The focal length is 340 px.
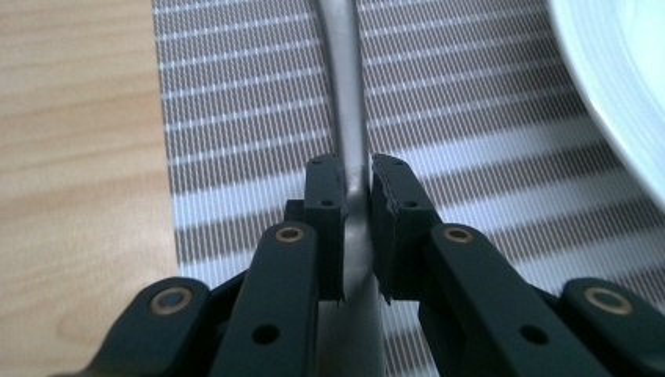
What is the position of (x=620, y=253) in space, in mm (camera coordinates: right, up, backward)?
(97, -22, -113)

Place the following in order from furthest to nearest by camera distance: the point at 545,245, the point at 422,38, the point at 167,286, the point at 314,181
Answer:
the point at 422,38
the point at 545,245
the point at 314,181
the point at 167,286

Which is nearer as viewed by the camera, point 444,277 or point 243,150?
point 444,277

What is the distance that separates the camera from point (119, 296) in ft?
0.339

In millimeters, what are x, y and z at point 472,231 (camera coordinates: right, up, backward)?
(31, -9, -75)

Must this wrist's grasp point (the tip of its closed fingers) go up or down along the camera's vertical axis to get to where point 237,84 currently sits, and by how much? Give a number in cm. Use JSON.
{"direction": "up", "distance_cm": 4.1}

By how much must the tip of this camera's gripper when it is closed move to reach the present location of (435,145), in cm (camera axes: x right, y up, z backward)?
(2.7, 1.7, -1.0)

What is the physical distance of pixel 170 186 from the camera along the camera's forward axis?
0.114 m

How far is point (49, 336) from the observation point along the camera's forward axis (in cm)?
9.9

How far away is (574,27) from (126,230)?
147mm

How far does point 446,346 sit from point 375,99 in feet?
0.285

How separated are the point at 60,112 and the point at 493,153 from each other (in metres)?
0.155

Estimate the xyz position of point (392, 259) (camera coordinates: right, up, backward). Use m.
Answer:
(0.014, -0.017, -0.080)

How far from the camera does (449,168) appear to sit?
0.120m

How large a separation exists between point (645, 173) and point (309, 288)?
0.086 meters

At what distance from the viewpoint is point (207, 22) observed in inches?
5.22

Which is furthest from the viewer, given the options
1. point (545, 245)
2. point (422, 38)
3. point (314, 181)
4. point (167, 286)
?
point (422, 38)

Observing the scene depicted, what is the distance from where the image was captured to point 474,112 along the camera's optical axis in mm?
127

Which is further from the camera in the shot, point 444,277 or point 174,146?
point 174,146

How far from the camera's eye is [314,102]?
0.408 ft

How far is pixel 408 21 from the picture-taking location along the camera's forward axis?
0.137 meters

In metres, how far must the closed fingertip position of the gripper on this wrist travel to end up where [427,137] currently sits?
0.034

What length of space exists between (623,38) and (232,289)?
12.9 cm

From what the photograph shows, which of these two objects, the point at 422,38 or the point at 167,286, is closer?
the point at 167,286

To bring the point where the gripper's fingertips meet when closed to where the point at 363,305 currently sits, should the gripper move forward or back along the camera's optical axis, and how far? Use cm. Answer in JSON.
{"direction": "back", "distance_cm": 2.0}

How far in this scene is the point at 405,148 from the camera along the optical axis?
0.397 feet

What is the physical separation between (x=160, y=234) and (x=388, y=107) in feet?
0.293
